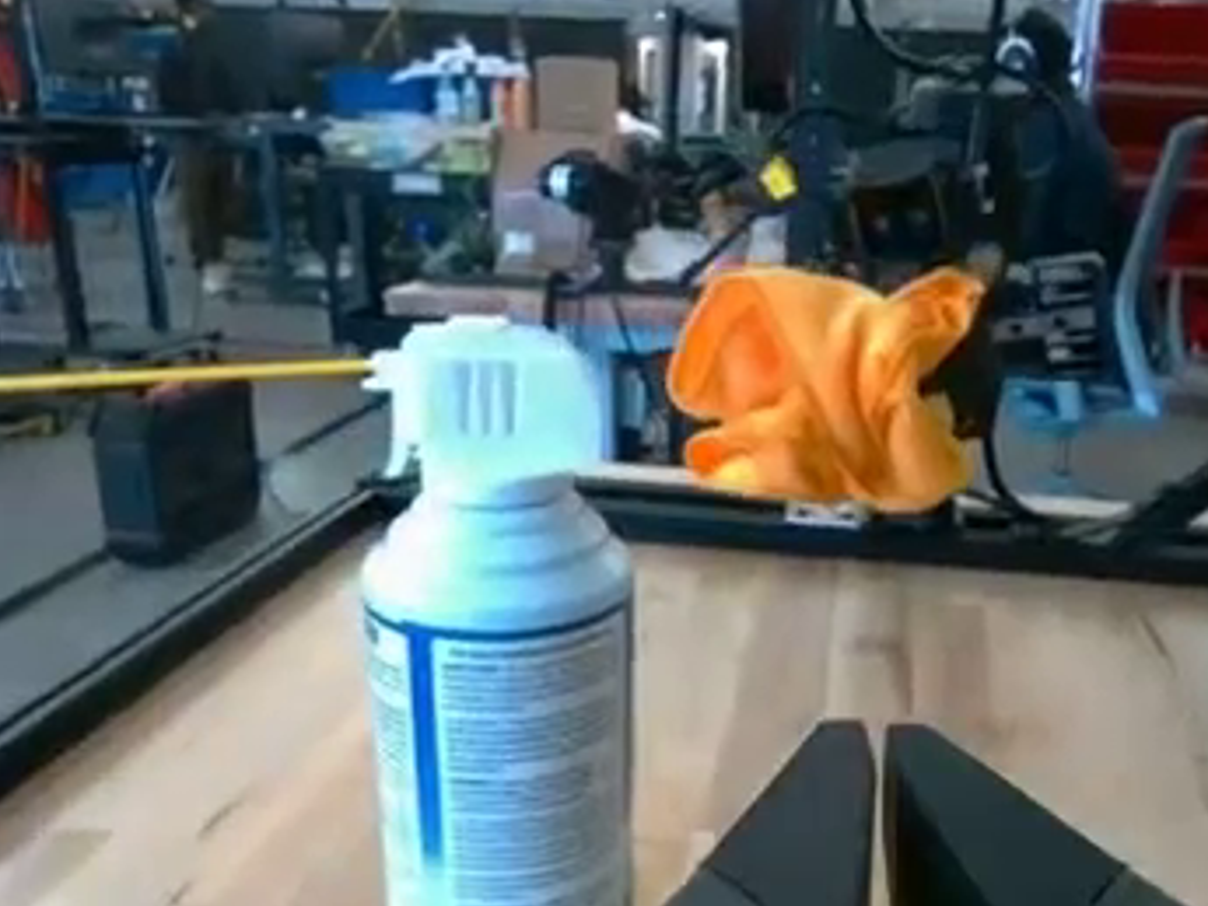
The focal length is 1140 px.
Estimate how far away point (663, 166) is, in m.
2.594
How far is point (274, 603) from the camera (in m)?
0.649
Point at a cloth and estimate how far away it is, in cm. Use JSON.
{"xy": [807, 358], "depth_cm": 44.2}
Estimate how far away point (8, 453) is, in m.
3.651
